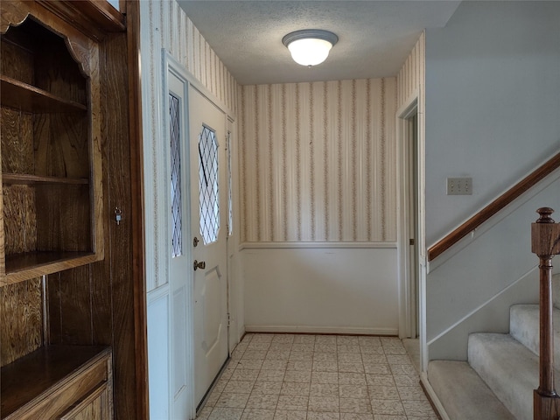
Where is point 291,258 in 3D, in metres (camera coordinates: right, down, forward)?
(0.11, 0.46, 3.71)

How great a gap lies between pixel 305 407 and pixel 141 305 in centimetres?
148

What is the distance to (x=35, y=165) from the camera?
137cm

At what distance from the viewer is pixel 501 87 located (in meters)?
2.53

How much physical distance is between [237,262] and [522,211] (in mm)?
2273

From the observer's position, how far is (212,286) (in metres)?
2.79

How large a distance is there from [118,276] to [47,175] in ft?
1.41

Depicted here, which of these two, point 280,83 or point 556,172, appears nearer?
point 556,172

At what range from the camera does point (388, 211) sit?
3.61 meters

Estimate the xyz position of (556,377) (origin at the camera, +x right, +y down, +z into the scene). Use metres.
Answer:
(1.25, 0.76, 1.77)

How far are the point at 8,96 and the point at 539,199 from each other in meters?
2.82

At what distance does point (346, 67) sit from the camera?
326 cm

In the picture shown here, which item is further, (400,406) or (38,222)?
(400,406)

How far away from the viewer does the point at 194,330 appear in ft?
7.83

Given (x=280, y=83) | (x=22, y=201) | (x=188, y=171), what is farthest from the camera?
(x=280, y=83)

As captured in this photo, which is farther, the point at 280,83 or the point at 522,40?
the point at 280,83

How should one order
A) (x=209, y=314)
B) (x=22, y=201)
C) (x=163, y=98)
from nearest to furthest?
1. (x=22, y=201)
2. (x=163, y=98)
3. (x=209, y=314)

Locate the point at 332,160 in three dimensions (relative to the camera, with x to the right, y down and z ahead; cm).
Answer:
(48, -46, 363)

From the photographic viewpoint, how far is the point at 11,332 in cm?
128

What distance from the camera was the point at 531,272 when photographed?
249 centimetres

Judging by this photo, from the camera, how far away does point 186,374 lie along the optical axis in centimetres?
226

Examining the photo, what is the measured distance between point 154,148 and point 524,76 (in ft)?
7.70

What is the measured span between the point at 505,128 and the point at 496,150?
0.51 ft
